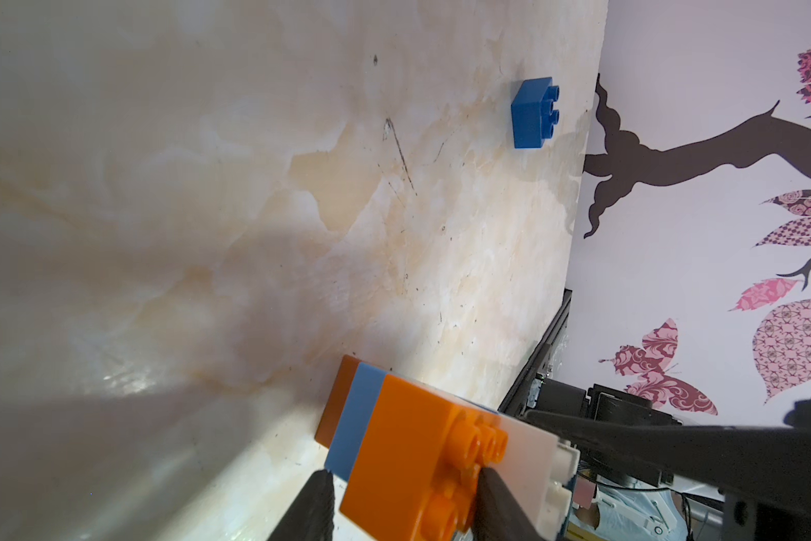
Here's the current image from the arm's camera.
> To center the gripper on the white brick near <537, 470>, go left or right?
My answer: right.
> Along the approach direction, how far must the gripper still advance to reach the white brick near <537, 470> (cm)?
0.7 cm along the approach axis.
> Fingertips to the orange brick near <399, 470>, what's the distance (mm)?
approx 27 mm
